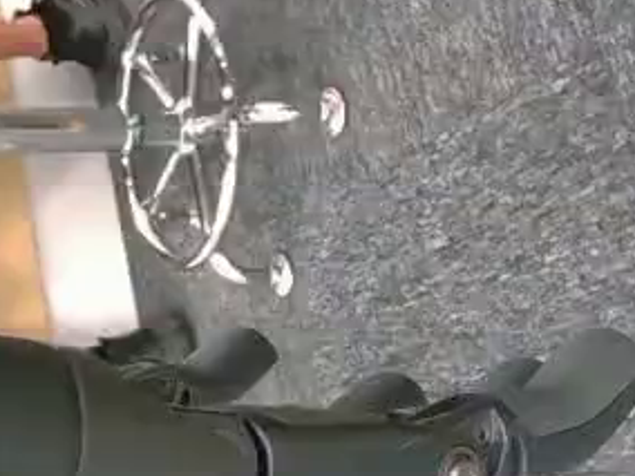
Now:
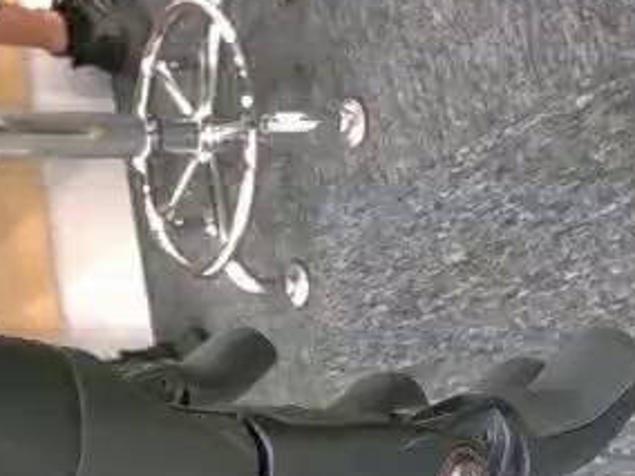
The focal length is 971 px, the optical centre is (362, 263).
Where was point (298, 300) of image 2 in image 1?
[282, 290]
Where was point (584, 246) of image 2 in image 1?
[563, 229]
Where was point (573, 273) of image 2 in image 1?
[553, 256]
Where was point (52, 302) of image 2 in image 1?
[38, 298]
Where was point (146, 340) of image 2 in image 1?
[128, 331]
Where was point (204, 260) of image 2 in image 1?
[188, 252]
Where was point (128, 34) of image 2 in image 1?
[107, 29]
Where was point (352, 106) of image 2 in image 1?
[332, 95]
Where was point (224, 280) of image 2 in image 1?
[208, 271]
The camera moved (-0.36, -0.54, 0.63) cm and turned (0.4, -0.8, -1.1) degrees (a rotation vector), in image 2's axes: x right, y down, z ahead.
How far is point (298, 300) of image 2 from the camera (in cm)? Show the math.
In image 1: (282, 290)
Lens distortion: small
With the camera's turn undone = (282, 290) rotated by (-0.4, 0.8, 1.1) degrees = (295, 295)
Parallax in y = 295 - 300 = -5 px, too small to triangulate
Estimated depth ~ 103.8 cm
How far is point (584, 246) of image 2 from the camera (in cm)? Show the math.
In image 1: (563, 229)
Lens distortion: small
With the camera's turn undone = (563, 229) rotated by (-0.4, 0.8, 1.1) degrees = (578, 240)
Parallax in x = 578 - 584 = -6 px, too small to triangulate
Estimated depth ~ 71.7 cm
